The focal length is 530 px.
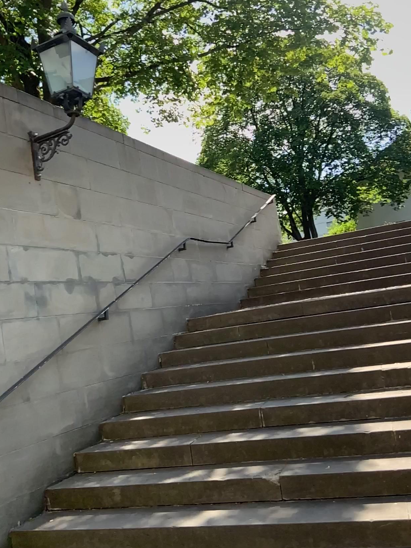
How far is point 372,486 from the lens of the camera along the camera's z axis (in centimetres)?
313

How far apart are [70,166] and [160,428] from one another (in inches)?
98.0

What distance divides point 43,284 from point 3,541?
1789 millimetres

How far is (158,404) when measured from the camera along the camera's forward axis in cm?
449

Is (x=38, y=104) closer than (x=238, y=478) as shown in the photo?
No

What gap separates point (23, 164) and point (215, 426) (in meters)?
2.57

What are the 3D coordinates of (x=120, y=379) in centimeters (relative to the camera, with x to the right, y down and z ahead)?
(-76, 94, 482)

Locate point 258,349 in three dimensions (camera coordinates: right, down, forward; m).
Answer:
(0.49, 0.70, 4.99)

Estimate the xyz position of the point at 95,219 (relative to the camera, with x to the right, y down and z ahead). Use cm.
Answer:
(-102, -51, 498)

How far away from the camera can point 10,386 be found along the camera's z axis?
3.70 metres

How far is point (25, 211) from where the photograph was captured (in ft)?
13.7

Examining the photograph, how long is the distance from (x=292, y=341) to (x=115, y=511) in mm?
2212

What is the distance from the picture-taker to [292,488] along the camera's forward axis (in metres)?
3.25

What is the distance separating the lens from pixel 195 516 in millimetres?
3219

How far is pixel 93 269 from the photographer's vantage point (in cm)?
481

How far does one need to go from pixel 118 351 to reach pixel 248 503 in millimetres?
2075

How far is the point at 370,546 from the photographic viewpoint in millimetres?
2790

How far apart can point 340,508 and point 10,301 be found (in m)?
2.59

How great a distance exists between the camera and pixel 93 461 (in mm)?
3916
